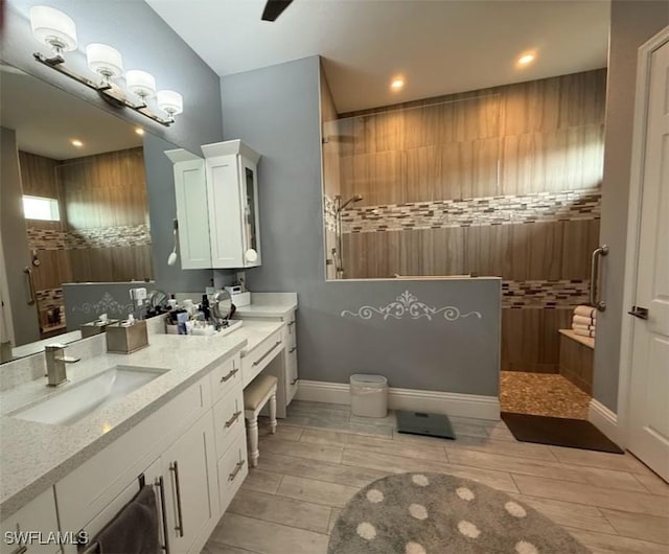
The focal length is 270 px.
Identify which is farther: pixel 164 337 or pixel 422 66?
pixel 422 66

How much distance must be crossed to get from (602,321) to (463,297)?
0.92 m

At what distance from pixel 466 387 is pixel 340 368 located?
1.04 meters

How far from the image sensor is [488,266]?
10.2 feet

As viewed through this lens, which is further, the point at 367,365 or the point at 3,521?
the point at 367,365

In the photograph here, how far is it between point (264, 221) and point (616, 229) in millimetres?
2607

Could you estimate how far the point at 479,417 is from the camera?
2.17m

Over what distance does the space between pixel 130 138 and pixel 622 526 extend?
3.27 metres

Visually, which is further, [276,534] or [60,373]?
[276,534]

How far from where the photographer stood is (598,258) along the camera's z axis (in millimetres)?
1925

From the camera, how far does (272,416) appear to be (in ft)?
6.62

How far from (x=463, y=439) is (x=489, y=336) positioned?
0.78 m

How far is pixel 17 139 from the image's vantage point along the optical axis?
3.53 ft

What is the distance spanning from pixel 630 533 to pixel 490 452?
644mm

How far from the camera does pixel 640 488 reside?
1511 millimetres

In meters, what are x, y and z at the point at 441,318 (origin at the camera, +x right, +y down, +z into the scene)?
(0.87, 0.33, 2.21)

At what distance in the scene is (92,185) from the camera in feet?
4.48

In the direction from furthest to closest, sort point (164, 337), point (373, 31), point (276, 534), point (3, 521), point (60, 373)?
point (373, 31)
point (164, 337)
point (276, 534)
point (60, 373)
point (3, 521)

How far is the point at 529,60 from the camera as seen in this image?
8.13 ft

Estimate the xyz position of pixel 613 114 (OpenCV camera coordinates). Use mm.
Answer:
(1833, -1069, 1799)

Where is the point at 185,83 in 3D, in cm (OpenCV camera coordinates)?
(-113, -147, 207)

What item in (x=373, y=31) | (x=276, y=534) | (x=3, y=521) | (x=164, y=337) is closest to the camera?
(x=3, y=521)

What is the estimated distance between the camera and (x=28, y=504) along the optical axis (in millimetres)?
605
